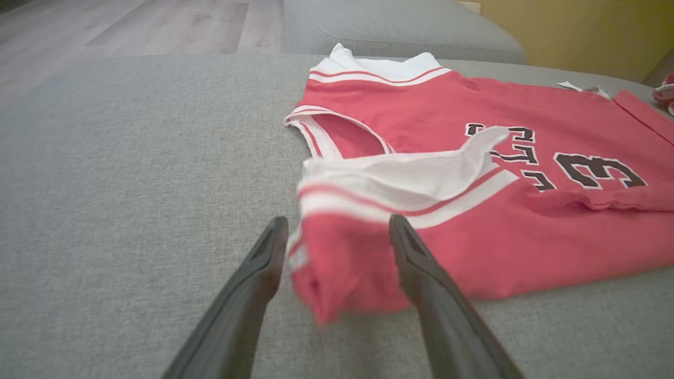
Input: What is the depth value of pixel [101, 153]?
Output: About 0.177 m.
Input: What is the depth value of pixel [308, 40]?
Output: About 0.580 m.
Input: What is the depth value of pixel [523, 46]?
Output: About 0.681 m.
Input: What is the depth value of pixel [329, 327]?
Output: About 0.121 m.
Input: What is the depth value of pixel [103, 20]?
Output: About 1.408 m.
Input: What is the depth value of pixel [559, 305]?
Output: About 0.137 m.
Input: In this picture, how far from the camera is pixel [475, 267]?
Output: About 0.135 m.
